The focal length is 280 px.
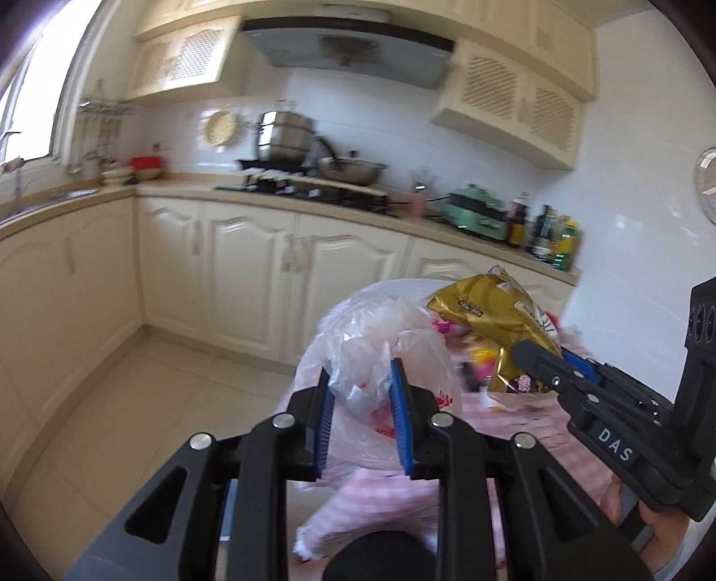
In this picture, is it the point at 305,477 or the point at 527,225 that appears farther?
the point at 527,225

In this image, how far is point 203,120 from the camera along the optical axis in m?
1.231

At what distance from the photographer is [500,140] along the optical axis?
44.30 inches

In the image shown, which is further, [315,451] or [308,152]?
[308,152]

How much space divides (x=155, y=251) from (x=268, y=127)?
75.0 cm

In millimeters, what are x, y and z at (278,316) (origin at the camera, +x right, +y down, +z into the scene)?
(-338, 70, 1098)

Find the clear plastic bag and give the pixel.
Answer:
[380, 340]

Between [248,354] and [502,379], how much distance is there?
3.967ft

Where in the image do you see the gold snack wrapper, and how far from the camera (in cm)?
[492, 322], 16.6 cm

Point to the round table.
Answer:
(550, 428)

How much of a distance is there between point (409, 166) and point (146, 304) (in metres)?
1.573

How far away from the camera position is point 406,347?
0.122 m

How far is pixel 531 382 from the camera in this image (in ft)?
0.489

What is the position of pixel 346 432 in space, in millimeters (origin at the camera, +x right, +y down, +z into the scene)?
(-6, 59, 112)

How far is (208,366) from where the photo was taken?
3.766 ft

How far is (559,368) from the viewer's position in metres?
0.118

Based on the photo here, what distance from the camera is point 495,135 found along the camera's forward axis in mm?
1090

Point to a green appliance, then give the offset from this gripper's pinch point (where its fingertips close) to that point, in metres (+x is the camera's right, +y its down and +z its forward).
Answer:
(474, 209), offset (0.470, -0.403, 0.896)

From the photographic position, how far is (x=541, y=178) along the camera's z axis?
51.19 inches

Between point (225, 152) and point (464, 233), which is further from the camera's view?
point (225, 152)

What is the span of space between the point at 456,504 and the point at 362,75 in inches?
65.98
